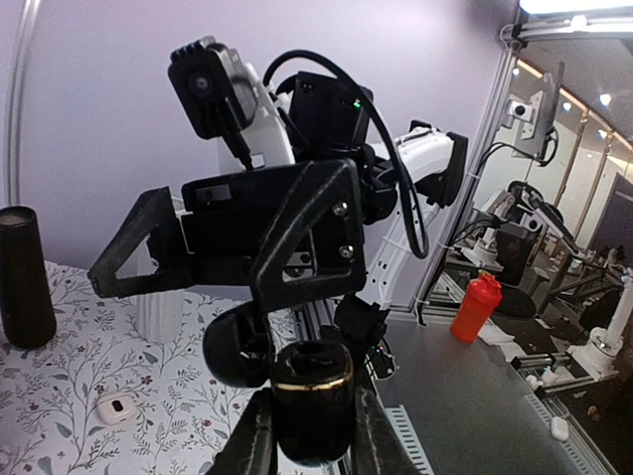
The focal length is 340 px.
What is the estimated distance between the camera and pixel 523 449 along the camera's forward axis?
473 millimetres

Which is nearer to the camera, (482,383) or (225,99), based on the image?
(225,99)

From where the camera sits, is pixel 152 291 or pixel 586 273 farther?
pixel 586 273

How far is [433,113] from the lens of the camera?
666mm

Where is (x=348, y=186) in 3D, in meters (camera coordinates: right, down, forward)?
(0.015, -0.024, 0.158)

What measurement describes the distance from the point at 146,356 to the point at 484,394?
2.132ft

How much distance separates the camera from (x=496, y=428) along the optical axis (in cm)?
51.9

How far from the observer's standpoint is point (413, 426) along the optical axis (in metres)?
0.50

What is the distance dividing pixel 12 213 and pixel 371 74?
0.66 metres

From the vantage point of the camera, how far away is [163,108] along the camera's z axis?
1.907 feet

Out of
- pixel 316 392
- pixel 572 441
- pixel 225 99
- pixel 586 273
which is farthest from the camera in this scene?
pixel 586 273

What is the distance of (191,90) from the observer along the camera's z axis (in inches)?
6.34

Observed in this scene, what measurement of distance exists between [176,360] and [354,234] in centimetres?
46.7

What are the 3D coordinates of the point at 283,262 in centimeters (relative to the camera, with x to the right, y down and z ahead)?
(-1.2, 0.9, 12.5)

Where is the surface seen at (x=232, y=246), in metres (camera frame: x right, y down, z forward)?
(-0.051, 0.005, 0.207)

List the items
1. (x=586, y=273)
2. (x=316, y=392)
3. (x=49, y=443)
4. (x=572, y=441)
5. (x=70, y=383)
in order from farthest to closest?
1. (x=586, y=273)
2. (x=572, y=441)
3. (x=70, y=383)
4. (x=49, y=443)
5. (x=316, y=392)

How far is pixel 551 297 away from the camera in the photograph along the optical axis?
2.96 m

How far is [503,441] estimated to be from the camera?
489 millimetres

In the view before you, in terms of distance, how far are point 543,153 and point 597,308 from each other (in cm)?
261.6

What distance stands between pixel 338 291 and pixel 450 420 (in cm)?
53.1

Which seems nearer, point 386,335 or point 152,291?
point 152,291

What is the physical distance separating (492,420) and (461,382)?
0.11 m

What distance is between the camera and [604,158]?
3174 millimetres
